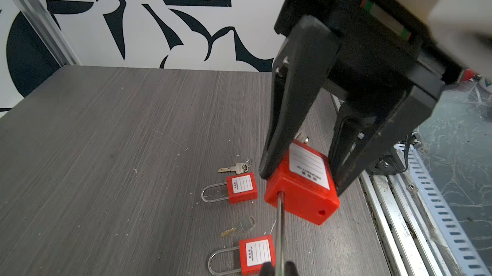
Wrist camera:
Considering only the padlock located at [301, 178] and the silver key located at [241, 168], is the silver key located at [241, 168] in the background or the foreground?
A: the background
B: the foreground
A
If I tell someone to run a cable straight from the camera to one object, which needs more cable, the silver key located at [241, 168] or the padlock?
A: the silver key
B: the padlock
A
